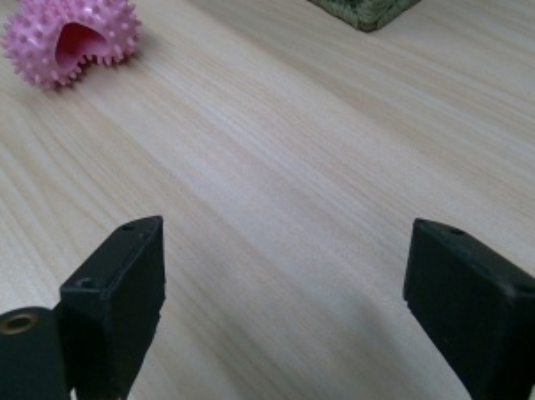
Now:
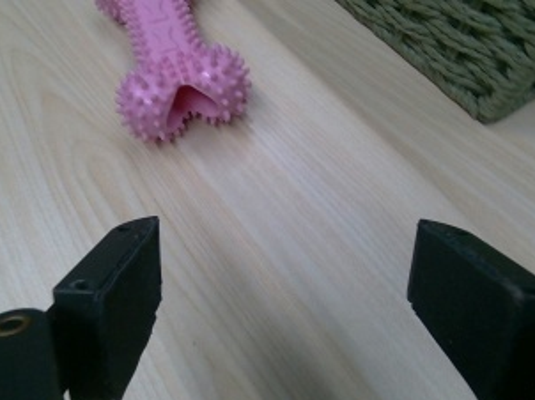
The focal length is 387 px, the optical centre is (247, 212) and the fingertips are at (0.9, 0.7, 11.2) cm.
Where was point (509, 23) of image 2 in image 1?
out of view
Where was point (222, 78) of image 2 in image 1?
[104, 10]
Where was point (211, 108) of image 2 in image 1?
[102, 46]
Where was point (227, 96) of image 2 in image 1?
[113, 28]
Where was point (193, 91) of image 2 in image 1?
[80, 28]
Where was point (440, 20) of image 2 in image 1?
out of view
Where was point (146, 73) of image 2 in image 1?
[27, 13]
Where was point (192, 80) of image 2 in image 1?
[75, 16]
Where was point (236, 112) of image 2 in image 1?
[128, 48]
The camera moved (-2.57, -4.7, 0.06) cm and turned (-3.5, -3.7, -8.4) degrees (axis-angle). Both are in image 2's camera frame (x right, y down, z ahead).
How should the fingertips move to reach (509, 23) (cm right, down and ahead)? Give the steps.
In image 1: out of view, so can't triangulate
Depth ≈ 14.1 cm
Right of the camera ≈ 9.7 cm
Down from the camera ≈ -7.0 cm
From the fingertips = (right, down, depth) − fingertips = (9.7, -7.0, 14.1) − (0.9, 0.7, 11.2) = (8.8, -7.7, 2.9) cm
Between the fingers? no
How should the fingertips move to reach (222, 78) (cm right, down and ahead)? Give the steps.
In image 1: (104, 10)
Lens distortion: small
Corrected for the turn = (104, 10) rotated by (3.5, 3.7, 8.4) degrees = (160, -34)
Parallax in y = -34 − 78 = -112 px
Pixels from centre = -34 − 212 = -246 px
Depth = (focal length × move down − pixels from centre × move ahead) ÷ parallax = (387 × (-4.7) − (-246) × 0.06) ÷ (-112) = (-1818.9 − (-14.76)) ÷ (-112) = -1804.14 ÷ (-112) = 16.1 cm
Right of the camera = (x − centre x) × depth ÷ focal length = (222 − 247) × 16.1 ÷ 387 = -1.0 cm
Down from the camera = (y − centre y) × depth ÷ focal length = (78 − 212) × 16.1 ÷ 387 = -5.6 cm
From the fingertips = (right, down, depth) − fingertips = (-1.0, -5.6, 16.1) − (0.9, 0.7, 11.2) = (-1.9, -6.3, 4.9) cm
Between the fingers? no
